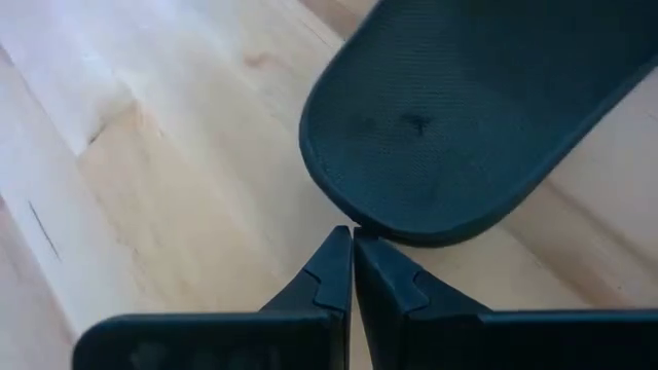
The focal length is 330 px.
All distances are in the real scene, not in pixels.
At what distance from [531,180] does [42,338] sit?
0.217m

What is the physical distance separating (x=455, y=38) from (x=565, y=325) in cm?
10.6

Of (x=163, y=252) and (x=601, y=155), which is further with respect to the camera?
(x=163, y=252)

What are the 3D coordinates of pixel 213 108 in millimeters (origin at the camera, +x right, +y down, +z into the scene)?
(-53, -35, 155)

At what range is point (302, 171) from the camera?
0.140 meters

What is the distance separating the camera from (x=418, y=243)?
0.102 m

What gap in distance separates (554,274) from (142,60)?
0.668ft

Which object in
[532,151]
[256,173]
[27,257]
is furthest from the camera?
[27,257]

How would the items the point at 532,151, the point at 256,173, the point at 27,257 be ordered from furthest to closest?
the point at 27,257 > the point at 256,173 > the point at 532,151

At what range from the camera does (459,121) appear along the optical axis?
109 mm

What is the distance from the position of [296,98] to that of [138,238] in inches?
3.82

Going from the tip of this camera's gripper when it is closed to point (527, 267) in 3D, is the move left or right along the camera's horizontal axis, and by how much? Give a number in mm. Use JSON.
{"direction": "right", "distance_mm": 59}

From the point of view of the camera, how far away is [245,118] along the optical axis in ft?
0.492

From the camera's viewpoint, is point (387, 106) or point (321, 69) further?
point (321, 69)

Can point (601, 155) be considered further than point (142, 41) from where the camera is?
No

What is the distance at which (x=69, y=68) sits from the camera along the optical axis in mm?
180

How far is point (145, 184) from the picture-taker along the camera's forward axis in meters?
0.157

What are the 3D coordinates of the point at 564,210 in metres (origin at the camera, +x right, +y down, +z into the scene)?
(0.082, 0.009, 0.115)

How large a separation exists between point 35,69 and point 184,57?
0.317 feet

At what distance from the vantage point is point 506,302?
0.115 meters

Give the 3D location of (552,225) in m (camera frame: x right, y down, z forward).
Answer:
(0.078, 0.014, 0.115)

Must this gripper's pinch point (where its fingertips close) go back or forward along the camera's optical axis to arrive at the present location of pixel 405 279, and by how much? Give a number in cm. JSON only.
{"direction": "back", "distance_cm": 3.9}

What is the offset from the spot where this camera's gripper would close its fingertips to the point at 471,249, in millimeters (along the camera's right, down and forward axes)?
(41, 5, 11)

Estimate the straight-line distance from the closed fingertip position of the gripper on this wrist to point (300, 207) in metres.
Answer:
0.037

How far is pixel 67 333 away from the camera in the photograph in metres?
0.154

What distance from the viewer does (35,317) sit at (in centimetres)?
15.9

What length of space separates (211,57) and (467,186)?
0.129m
